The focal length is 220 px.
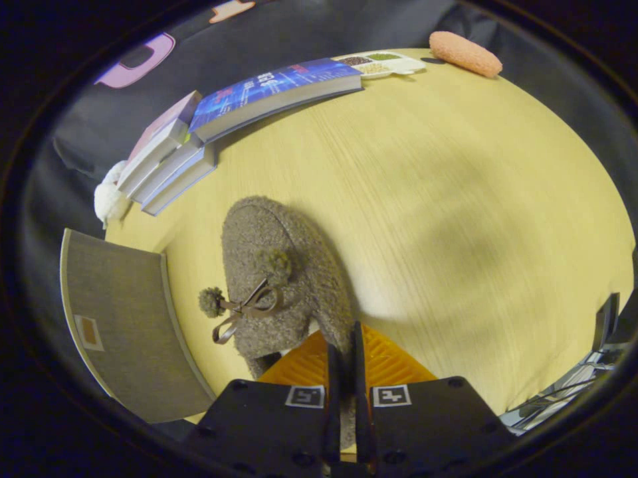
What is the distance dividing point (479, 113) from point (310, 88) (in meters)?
0.240

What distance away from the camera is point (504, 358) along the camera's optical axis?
4.35 inches

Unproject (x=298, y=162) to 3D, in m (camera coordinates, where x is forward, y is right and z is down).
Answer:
(0.235, -0.025, -0.099)

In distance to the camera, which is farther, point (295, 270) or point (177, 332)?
point (177, 332)

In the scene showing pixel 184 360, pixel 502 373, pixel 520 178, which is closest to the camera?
pixel 502 373

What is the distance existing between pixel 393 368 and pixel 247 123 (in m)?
0.350

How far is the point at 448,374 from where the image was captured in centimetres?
12.6

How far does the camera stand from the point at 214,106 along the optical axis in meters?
0.255

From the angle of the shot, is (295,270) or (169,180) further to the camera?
(169,180)

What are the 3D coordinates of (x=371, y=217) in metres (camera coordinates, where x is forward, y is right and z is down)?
(0.189, 0.047, -0.022)

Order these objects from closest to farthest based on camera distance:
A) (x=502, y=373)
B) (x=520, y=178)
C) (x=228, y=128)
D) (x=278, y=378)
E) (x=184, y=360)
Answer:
(x=278, y=378) → (x=502, y=373) → (x=520, y=178) → (x=184, y=360) → (x=228, y=128)

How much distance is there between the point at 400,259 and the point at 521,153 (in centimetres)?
22.3

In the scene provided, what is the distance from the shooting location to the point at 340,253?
18.8cm

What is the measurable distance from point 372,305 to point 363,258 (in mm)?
46

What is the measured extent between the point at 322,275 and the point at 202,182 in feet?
0.871

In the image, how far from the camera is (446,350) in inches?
5.30

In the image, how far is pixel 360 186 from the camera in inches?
7.94

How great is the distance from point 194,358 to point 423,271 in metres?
0.296

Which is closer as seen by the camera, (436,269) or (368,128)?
(436,269)

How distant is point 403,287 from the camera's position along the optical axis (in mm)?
163

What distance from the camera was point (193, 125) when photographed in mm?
241

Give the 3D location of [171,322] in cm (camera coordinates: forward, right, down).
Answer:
(22.0, -20.2, 12.0)

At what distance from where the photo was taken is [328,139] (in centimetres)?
23.4
